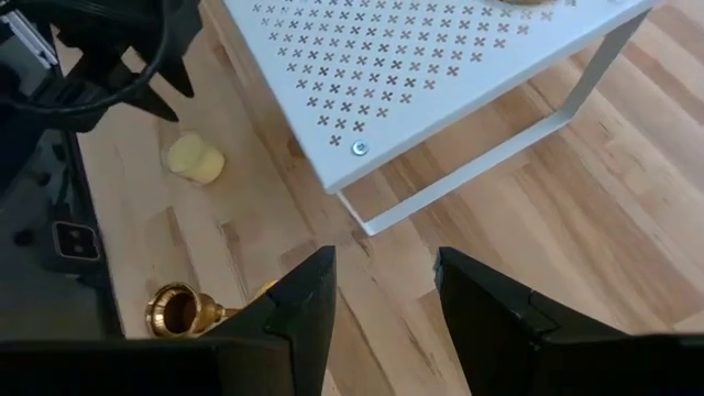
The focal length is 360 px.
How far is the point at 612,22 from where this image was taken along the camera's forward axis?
20.3 centimetres

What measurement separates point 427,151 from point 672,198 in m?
0.214

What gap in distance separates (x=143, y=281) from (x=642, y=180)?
503mm

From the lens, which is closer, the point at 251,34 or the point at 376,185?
the point at 251,34

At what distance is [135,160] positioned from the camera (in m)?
0.440

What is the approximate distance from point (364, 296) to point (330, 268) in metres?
0.253

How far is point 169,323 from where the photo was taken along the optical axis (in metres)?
0.198

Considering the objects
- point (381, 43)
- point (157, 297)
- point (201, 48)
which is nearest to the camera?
point (157, 297)

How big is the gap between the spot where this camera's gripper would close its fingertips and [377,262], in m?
0.236

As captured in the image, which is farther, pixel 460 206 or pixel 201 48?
pixel 201 48

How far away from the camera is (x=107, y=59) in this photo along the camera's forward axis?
27.9cm

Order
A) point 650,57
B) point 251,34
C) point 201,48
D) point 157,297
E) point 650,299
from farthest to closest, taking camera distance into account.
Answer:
point 201,48
point 650,57
point 650,299
point 251,34
point 157,297

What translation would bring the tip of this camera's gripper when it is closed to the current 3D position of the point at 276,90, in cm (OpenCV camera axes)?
(-6.3, -8.9, 12.2)

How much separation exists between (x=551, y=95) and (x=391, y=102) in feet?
0.758

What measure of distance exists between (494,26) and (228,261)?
0.318 m

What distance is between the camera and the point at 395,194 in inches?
14.12

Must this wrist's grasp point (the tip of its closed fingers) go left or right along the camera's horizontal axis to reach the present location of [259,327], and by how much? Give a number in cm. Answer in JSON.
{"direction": "left", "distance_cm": 2.7}

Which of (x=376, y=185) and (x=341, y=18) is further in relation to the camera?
(x=376, y=185)

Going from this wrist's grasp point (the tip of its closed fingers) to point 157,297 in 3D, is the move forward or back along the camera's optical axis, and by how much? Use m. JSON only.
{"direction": "forward", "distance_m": 0.090}

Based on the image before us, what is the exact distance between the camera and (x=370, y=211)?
35.9 cm

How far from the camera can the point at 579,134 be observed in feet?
1.106

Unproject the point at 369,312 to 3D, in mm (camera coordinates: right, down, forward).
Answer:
(11, 105, 329)

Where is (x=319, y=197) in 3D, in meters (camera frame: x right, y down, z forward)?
(-0.039, -0.002, 0.374)

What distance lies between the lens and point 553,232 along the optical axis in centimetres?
31.6

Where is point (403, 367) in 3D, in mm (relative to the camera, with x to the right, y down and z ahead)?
(40, 146, 309)

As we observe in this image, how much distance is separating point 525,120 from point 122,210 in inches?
18.12

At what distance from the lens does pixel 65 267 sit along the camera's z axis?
0.363 m
